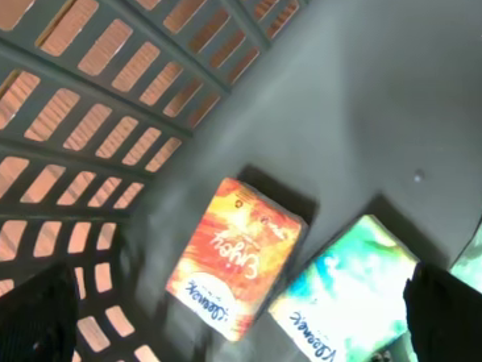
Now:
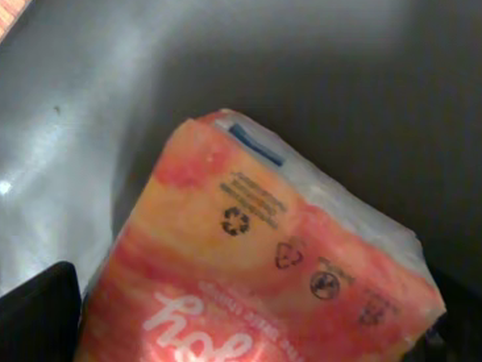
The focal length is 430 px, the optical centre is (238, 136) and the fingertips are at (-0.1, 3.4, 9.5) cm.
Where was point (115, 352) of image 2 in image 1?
[200, 255]
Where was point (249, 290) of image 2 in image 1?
[242, 226]
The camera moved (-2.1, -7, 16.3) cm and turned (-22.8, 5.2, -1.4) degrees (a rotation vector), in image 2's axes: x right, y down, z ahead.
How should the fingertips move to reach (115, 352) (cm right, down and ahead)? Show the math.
In image 1: (200, 255)
Lens distortion: small
With the camera's turn undone = (200, 255) rotated by (22.8, -5.2, 1.4) degrees = (161, 80)
Shift in y = 80 − 352 = -272 px
Pixels from centre = 80 − 136 = -56 px
Depth = (focal length × move down − pixels from centre × move ahead) / shift = (430 × (-7) − (-56) × 16.3) / (-272) = (-3010 − (-912.8)) / (-272) = -2097.2 / (-272) = 7.7 cm
Right of the camera = (x − centre x) × depth / focal length = (115 − 238) × 7.7 / 430 = -2.2 cm
Down from the camera = (y − centre y) × depth / focal length = (352 − 136) × 7.7 / 430 = 3.9 cm
From the fingertips = (right, down, depth) − fingertips = (-2.2, 3.9, 7.7) − (-0.1, 3.4, 9.5) = (-2.1, 0.5, -1.8) cm
Between the fingers? maybe
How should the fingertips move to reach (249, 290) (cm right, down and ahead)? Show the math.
In image 1: (242, 226)
Lens distortion: small
With the camera's turn undone = (242, 226) rotated by (22.8, -5.2, 1.4) degrees = (202, 52)
Shift in y = 52 − 290 = -238 px
Pixels from centre = 52 − 136 = -84 px
Depth = (focal length × move down − pixels from centre × move ahead) / shift = (430 × (-7) − (-84) × 16.3) / (-238) = (-3010 − (-1369.2)) / (-238) = -1640.8 / (-238) = 6.9 cm
Right of the camera = (x − centre x) × depth / focal length = (249 − 238) × 6.9 / 430 = 0.2 cm
Down from the camera = (y − centre y) × depth / focal length = (290 − 136) × 6.9 / 430 = 2.5 cm
From the fingertips = (right, down, depth) − fingertips = (0.2, 2.5, 6.9) − (-0.1, 3.4, 9.5) = (0.3, -0.9, -2.6) cm
Between the fingers? no
